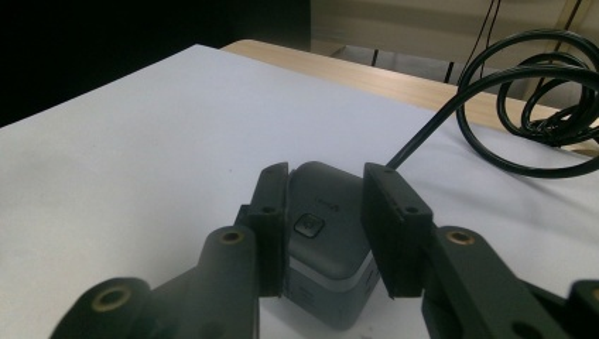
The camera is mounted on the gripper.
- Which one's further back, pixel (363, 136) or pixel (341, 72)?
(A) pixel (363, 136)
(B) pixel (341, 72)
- (B)
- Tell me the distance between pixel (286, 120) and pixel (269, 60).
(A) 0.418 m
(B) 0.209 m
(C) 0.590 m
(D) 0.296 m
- (B)
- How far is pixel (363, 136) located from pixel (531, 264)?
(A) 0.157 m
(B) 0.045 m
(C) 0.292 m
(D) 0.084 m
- (A)
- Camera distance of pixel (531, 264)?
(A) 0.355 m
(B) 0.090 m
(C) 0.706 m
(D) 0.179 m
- (D)
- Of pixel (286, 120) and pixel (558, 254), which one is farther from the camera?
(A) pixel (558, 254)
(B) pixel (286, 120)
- (B)
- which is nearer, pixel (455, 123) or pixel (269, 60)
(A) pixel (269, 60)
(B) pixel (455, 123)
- (B)
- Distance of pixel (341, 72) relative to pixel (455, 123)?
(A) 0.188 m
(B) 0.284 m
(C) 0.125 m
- (A)
